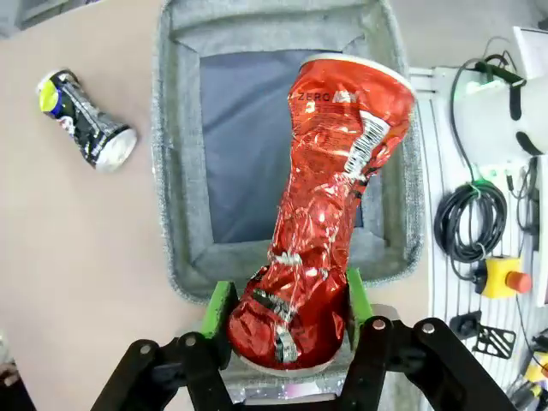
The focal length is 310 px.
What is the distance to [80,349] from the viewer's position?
12.33 inches

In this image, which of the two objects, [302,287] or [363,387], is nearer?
[363,387]

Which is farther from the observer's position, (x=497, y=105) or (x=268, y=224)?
(x=497, y=105)

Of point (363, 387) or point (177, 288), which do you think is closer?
point (363, 387)

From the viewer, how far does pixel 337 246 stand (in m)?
0.121

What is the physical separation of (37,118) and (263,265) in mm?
334

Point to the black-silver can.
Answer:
[86, 128]

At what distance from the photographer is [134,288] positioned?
1.040 ft

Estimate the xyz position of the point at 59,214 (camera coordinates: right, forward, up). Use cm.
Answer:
(-25.3, 30.5, -0.5)

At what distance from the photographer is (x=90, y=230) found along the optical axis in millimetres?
310

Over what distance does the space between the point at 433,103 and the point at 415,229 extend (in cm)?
33.3

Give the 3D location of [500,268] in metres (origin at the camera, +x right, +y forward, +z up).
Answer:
(0.405, 0.445, -0.104)

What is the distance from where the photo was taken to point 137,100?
1.009 ft

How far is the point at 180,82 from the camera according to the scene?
299 mm

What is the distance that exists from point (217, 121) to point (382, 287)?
262 millimetres

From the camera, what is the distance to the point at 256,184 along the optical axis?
0.316 meters

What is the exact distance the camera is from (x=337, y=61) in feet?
0.392

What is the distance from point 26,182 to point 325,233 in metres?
0.377
